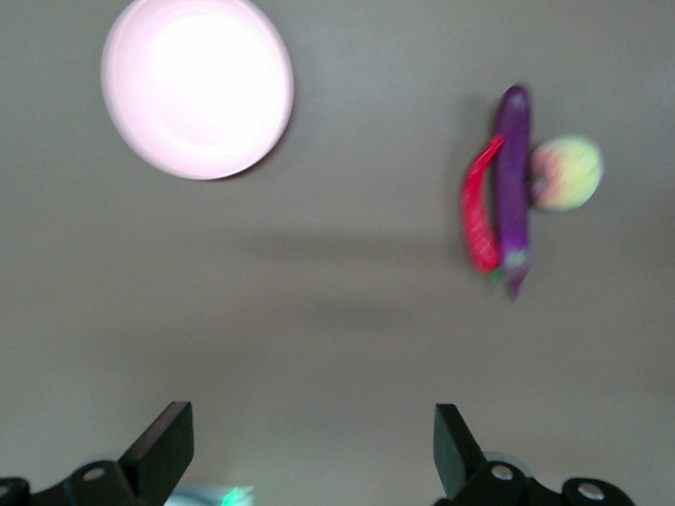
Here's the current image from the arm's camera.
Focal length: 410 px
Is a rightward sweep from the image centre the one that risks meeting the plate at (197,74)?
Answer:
No
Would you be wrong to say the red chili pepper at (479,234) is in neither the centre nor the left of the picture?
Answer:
No
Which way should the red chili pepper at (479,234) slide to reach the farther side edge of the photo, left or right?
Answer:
Left
